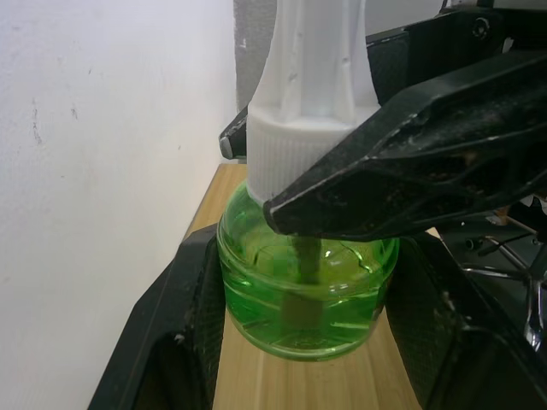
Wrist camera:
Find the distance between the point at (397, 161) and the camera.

2.1 inches

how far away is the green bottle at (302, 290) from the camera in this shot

2.6 inches

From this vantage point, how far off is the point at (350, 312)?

2.8 inches

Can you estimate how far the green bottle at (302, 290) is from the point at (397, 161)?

1.2 inches

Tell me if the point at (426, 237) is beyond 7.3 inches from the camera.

Nope

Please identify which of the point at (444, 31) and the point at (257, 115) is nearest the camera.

The point at (257, 115)

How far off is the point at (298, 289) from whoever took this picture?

2.6 inches

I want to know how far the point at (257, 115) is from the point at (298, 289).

1.3 inches

